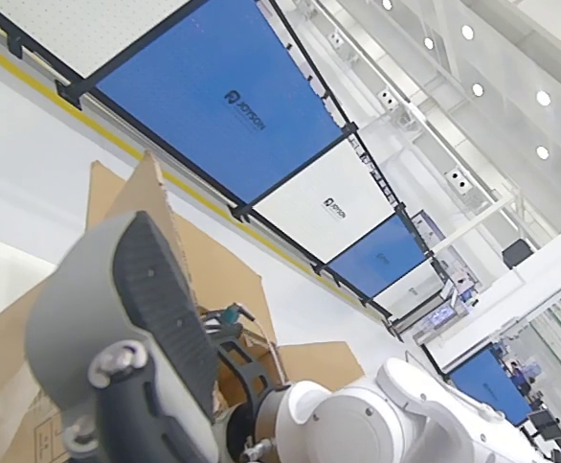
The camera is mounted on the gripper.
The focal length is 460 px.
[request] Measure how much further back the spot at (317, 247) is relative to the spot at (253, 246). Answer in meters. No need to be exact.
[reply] 1.0 meters
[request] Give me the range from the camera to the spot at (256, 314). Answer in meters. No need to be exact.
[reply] 0.6 meters
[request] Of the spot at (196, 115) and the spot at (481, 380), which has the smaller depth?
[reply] the spot at (196, 115)
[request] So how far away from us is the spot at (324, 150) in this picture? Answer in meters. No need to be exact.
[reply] 3.6 meters
